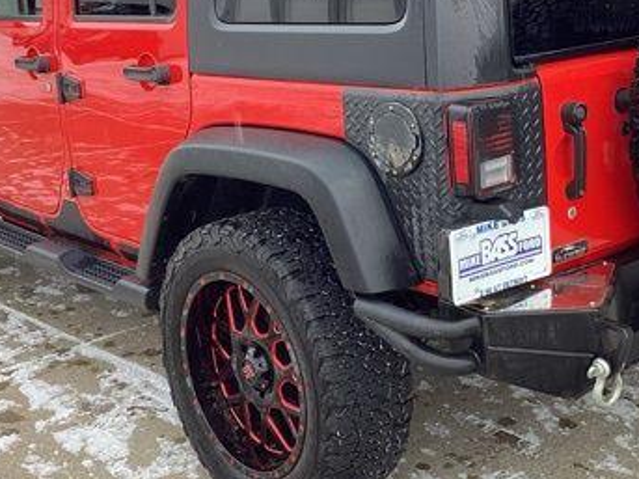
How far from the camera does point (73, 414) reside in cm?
354

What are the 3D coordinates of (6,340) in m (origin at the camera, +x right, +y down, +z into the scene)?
(-1.29, 0.41, 4.28)

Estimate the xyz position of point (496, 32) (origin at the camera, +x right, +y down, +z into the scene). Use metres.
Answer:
(0.40, -0.47, 2.25)

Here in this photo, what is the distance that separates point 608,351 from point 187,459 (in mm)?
1479

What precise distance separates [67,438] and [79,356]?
2.33 ft

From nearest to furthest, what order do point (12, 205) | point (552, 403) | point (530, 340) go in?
point (530, 340) → point (552, 403) → point (12, 205)

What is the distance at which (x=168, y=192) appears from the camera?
2.90 meters

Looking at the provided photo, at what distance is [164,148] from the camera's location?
3.08m

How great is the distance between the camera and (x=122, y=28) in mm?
3168

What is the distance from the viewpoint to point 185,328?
9.58 ft

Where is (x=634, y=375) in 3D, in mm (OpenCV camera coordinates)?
(1120, 484, 3552)

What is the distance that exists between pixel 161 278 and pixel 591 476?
1437mm

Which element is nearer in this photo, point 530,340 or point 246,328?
point 530,340

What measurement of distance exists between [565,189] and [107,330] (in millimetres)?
2429

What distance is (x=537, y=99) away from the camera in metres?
2.33

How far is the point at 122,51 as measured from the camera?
3179mm

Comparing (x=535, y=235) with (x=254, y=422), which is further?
(x=254, y=422)

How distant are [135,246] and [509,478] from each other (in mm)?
1416

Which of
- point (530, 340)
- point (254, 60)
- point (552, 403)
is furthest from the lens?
point (552, 403)

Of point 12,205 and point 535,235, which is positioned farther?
point 12,205

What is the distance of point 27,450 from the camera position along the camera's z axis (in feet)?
10.9

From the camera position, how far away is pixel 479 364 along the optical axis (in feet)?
7.66

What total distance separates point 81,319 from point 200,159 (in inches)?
75.7
